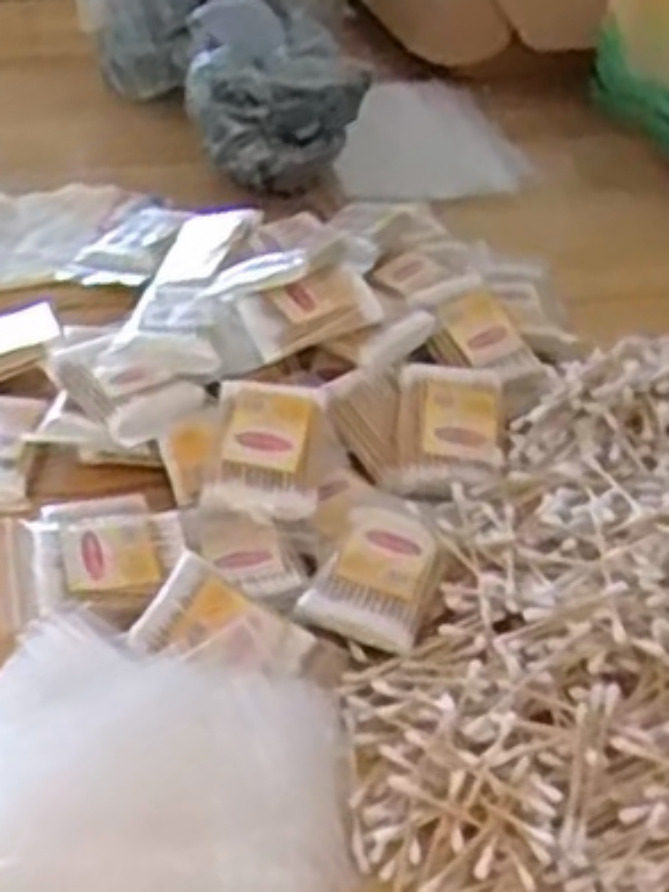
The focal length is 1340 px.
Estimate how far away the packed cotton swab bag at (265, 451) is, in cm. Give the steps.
Endpoints: (280, 383), (256, 516)
Actual size ~ 6.7 cm
Size in the image = sqrt((280 - 256)**2 + (516 - 383)**2) = 135 px
Distance = focal length * actual size / size in the image = 1340 * 6.7 / 135 = 66.5 cm
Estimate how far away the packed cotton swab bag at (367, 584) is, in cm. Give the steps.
Endpoints: (405, 504), (339, 635)
Actual size ~ 6.8 cm
Size in the image = sqrt((405 - 339)**2 + (635 - 504)**2) = 147 px
Distance = focal length * actual size / size in the image = 1340 * 6.8 / 147 = 62.0 cm
